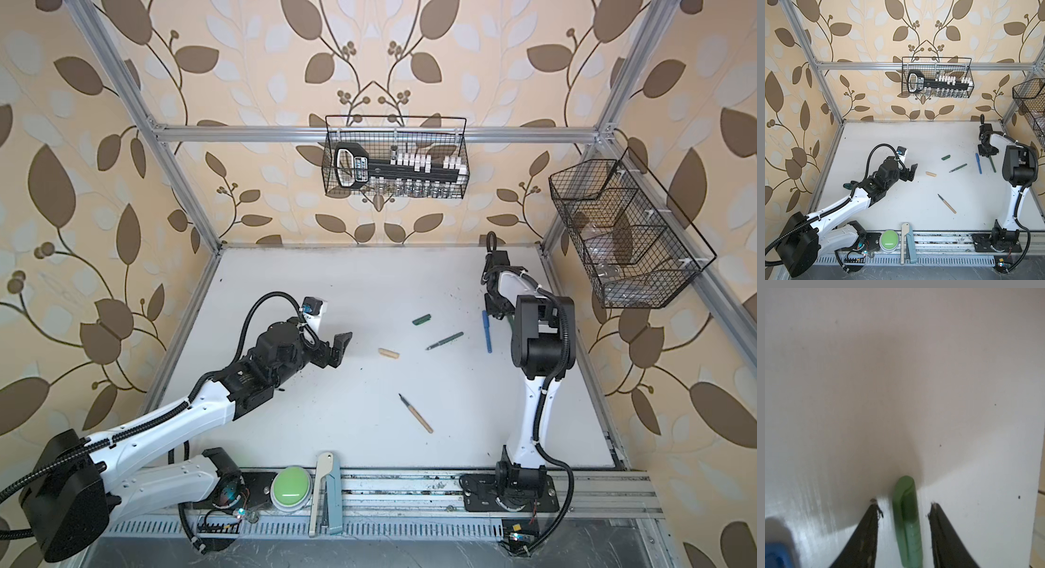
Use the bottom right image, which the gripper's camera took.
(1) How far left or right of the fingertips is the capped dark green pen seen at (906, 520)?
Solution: 0.2cm right
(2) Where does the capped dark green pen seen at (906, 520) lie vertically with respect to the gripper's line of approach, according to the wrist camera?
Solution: 0.5cm down
